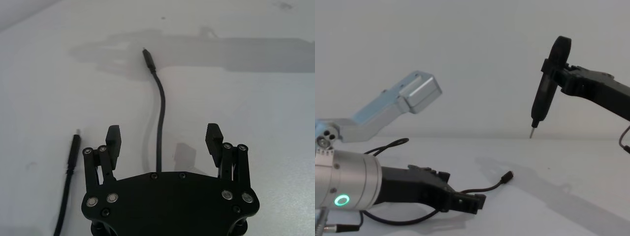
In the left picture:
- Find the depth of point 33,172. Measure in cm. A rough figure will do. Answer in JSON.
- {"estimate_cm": 21}
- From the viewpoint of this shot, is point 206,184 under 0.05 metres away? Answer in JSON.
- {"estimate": false}
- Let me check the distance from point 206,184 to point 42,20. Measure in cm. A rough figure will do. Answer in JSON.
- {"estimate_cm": 40}
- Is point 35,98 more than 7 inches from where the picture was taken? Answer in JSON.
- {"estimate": true}
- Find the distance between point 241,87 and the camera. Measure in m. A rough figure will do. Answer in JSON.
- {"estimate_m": 0.24}
